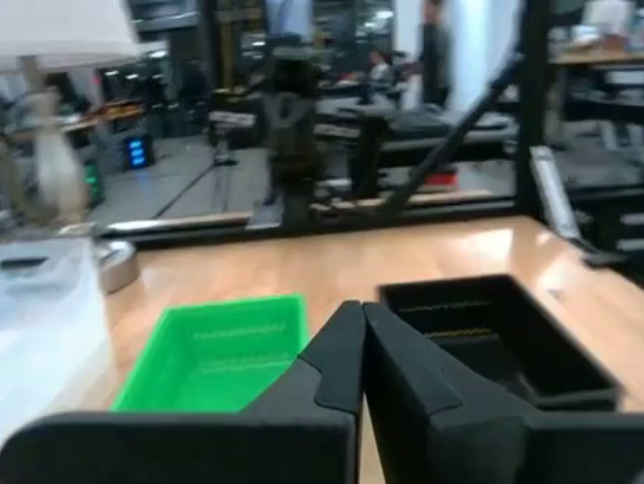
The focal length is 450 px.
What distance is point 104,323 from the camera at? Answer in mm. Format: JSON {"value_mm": 373}
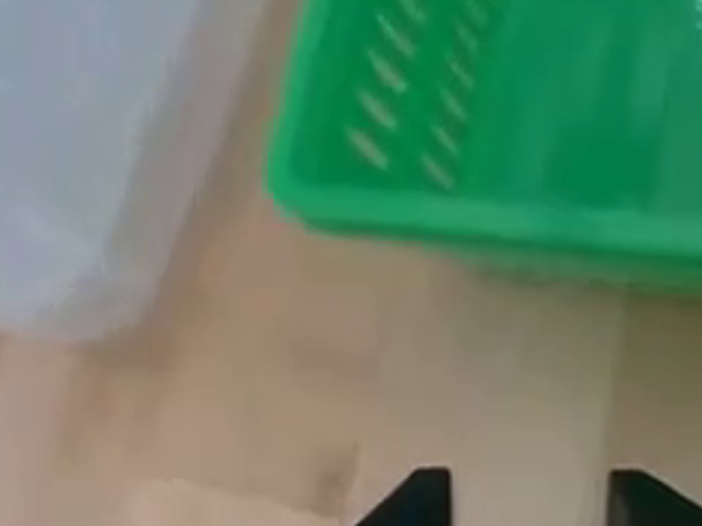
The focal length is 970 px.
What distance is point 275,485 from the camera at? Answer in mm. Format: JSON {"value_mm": 199}
